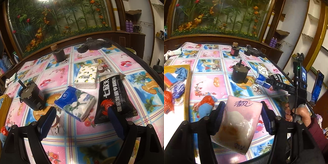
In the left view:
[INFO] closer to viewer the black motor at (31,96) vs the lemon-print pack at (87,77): black motor
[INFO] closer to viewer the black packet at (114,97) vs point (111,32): black packet at (114,97)
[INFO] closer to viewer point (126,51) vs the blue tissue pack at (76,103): blue tissue pack at (76,103)
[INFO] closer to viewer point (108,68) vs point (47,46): point (108,68)
